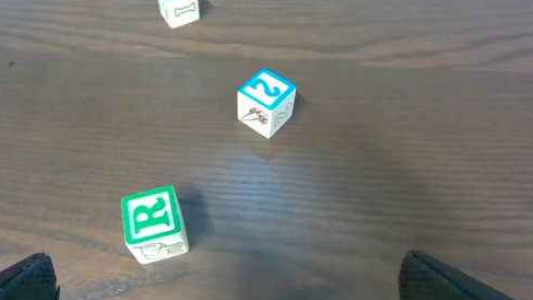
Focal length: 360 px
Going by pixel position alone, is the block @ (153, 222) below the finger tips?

no

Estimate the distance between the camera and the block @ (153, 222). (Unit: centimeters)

18.8

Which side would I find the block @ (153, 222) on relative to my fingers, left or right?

left

